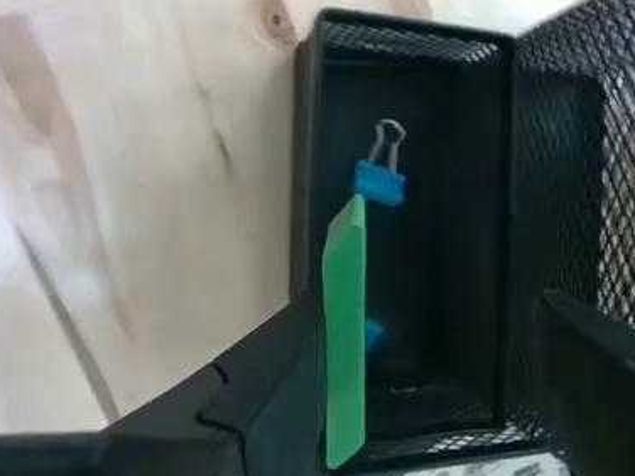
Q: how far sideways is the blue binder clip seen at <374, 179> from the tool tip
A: About 1.6 centimetres left.
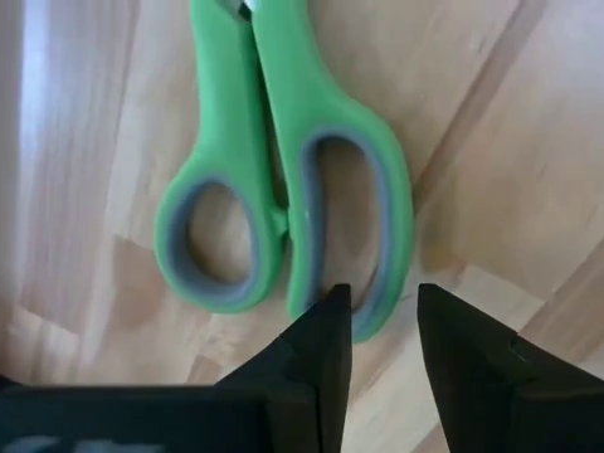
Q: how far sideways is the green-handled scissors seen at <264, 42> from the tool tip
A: About 2.7 centimetres left.
